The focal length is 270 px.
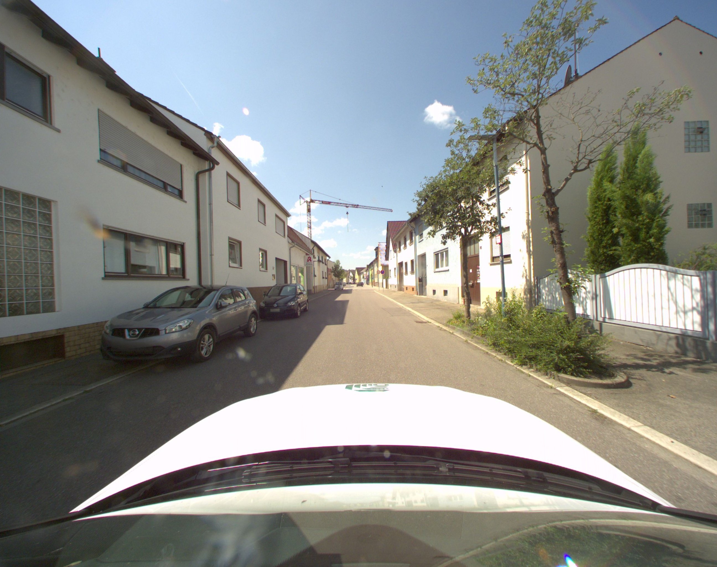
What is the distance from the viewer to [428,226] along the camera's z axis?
31.0 ft

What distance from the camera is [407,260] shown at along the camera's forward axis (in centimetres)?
2856

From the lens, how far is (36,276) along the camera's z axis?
5322 mm

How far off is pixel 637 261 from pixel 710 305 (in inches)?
91.7

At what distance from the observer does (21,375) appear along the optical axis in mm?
4740

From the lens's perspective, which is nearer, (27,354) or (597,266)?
(27,354)

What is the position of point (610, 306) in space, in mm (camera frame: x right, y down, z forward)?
(5607, 562, 6102)

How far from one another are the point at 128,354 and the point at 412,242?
75.7 feet

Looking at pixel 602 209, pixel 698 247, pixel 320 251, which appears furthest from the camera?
pixel 320 251

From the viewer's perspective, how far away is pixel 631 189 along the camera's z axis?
6.37 m

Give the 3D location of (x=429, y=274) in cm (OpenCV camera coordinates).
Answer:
(503, -55, 2056)

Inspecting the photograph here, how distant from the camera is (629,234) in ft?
21.0

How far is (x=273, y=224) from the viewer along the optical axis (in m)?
19.6

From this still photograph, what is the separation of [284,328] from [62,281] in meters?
5.47

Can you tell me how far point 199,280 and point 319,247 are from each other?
30354 millimetres

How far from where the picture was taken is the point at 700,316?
443 centimetres

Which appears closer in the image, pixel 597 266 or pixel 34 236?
pixel 34 236

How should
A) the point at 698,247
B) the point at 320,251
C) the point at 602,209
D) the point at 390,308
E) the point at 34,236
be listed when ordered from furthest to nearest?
the point at 320,251 → the point at 390,308 → the point at 698,247 → the point at 602,209 → the point at 34,236

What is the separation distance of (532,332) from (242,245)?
1332cm

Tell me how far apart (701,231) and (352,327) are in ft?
38.0

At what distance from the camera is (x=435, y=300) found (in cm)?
1770

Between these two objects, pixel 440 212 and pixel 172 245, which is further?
pixel 172 245

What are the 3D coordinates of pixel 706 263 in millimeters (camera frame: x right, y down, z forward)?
(9540, -514, 7468)
